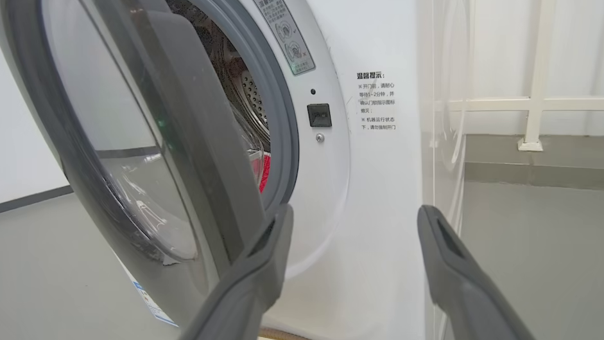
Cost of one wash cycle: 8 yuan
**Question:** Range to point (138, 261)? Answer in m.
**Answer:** 0.463

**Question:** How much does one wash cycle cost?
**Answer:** 8 yuan

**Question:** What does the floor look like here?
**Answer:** The floor is plain, smooth and grey.

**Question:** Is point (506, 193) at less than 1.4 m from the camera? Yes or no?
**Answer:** Yes

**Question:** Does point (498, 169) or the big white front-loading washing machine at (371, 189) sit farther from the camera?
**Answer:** point (498, 169)

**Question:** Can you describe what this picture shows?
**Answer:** A gripper with two dark grey fingers is in front of a white front-loading washing machine whose round door is open, with something red visible inside the drum.

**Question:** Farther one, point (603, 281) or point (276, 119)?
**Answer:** point (603, 281)

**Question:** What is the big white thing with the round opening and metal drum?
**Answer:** A front-loading washing machine

